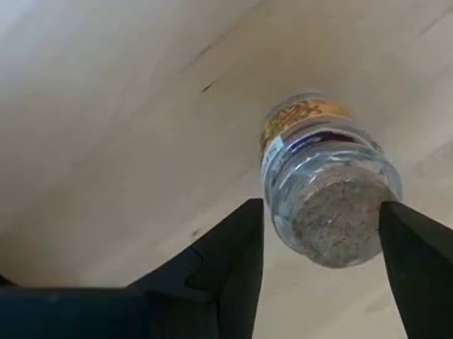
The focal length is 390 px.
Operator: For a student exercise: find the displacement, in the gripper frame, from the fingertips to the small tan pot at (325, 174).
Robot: right by 0.3 cm, then up by 1.4 cm, then back by 0.1 cm
